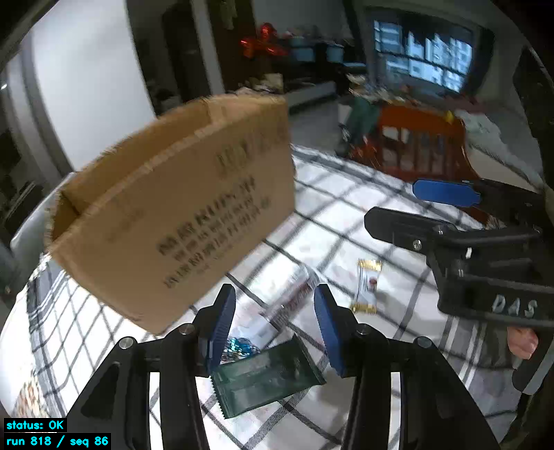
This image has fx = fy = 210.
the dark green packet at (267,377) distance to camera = 151 mm.
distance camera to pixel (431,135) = 416 mm.
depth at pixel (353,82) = 1530 mm.
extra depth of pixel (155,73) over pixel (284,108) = 2017 mm.
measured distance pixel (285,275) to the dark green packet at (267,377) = 110 mm.
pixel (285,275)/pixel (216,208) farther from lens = Pixel (285,275).
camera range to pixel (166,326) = 190 mm.
